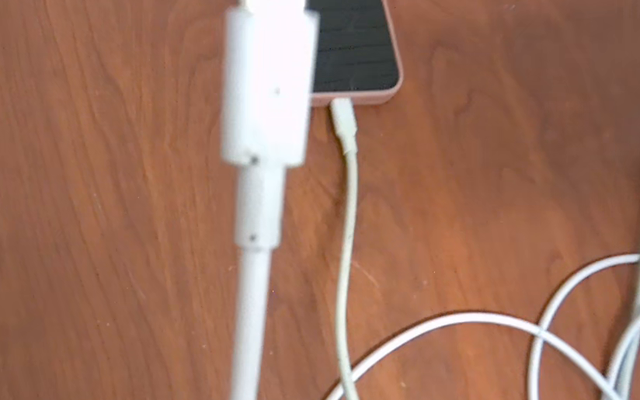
The camera sees the spot at <22, 201> at a depth of 20.5 cm.
The depth of the spot at <32, 249> is 20.0 cm.
From the viewpoint of this photo, the spot at <526, 160> is 31.2 cm away.
The distance separating the spot at <526, 160> and the spot at <22, 201> is roughly 25.8 cm.
As far as I can tell, the spot at <507, 284> is 27.8 cm from the camera.
